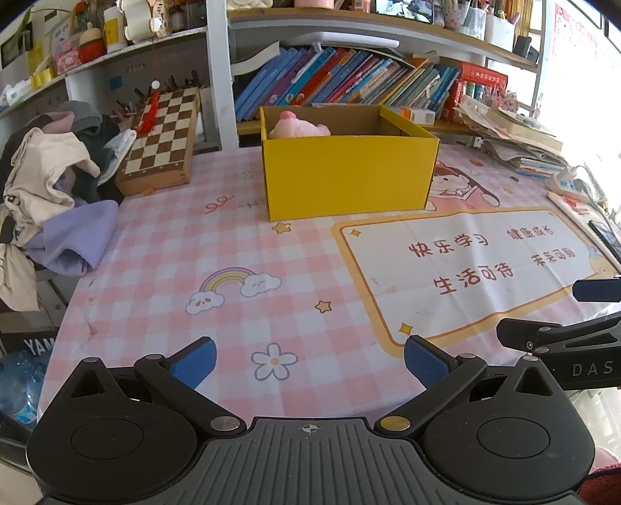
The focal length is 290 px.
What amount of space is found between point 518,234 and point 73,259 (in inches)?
27.14

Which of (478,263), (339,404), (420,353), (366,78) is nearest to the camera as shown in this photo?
(420,353)

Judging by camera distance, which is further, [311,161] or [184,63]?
[184,63]

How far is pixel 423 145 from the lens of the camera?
354mm

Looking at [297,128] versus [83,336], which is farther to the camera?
[297,128]

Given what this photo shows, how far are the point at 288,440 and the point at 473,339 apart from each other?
26.3cm

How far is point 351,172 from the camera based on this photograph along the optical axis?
1.203 feet

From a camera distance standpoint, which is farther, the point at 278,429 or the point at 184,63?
the point at 184,63

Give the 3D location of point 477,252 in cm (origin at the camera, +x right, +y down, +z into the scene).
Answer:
(22.7, -0.2, 35.0)

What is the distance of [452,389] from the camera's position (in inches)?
2.70

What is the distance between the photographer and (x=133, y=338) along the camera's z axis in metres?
0.250

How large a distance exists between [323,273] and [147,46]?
895 millimetres

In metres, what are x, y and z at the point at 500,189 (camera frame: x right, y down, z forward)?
(0.406, -0.142, 0.516)

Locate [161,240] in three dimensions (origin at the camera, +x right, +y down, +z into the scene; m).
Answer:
(-0.212, -0.020, 0.373)

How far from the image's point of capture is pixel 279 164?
1.134 feet

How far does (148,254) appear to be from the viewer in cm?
35.1

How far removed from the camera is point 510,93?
68.4cm

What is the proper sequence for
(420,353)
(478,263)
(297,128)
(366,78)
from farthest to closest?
(366,78) > (297,128) > (478,263) > (420,353)

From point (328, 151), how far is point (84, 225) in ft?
1.171

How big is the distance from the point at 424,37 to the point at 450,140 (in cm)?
32.6

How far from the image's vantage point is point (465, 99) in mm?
717

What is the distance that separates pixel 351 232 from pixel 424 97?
0.602 m

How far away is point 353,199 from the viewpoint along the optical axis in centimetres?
39.5
